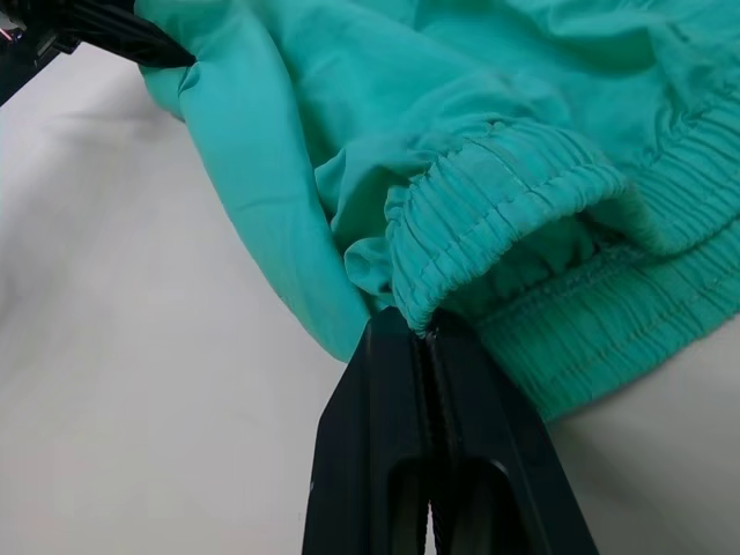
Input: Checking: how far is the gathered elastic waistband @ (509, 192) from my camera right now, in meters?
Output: Estimated at 0.07m.
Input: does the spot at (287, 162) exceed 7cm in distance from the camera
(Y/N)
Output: Y
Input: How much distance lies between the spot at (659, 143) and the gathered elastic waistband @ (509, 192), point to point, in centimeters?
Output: Approximately 5cm.
